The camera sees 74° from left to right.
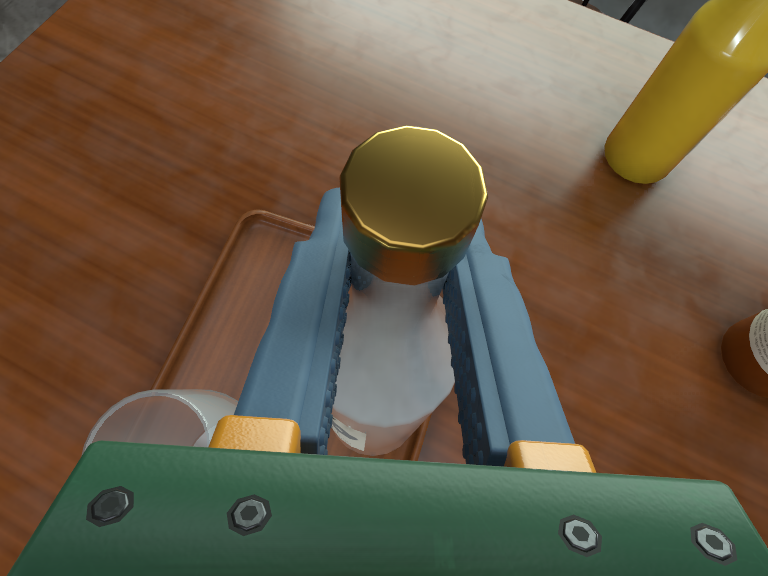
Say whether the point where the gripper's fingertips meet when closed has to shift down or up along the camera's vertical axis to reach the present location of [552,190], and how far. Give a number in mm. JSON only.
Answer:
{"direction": "up", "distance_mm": 75}

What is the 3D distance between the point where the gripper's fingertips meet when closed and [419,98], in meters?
0.42

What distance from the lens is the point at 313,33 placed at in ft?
1.89

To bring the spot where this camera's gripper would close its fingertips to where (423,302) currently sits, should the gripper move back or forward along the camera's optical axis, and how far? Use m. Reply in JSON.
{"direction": "back", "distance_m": 0.037}

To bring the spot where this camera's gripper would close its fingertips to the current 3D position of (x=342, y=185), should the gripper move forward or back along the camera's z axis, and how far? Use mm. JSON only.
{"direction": "back", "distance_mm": 67}

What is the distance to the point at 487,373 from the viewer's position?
9.4 centimetres

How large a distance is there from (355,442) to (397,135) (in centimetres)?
21.9

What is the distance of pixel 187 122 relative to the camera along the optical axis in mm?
523

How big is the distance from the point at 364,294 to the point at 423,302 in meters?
0.01

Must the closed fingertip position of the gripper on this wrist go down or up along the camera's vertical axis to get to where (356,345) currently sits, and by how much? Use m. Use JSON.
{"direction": "down", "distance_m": 0.042}

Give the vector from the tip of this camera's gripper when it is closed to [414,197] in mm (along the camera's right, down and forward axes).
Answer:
(1, 6, -68)

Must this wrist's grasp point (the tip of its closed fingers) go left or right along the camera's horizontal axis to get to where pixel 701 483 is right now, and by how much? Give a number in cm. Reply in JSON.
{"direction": "right", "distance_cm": 3.5}

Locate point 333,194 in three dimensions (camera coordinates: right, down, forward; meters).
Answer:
(-0.015, -0.029, 0.155)

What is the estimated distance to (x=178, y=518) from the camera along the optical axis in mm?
55

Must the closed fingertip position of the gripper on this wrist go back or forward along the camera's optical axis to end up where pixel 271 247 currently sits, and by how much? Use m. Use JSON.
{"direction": "forward", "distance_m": 0.302}

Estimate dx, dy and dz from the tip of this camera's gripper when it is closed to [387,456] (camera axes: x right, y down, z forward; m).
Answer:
(-0.002, 0.158, 0.238)

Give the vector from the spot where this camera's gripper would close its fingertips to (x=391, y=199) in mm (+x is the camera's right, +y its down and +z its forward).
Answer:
(-3, 6, -68)

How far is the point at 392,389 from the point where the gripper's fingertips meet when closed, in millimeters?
61

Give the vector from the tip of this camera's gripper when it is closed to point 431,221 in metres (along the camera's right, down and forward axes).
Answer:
(0.004, 0.011, -0.070)
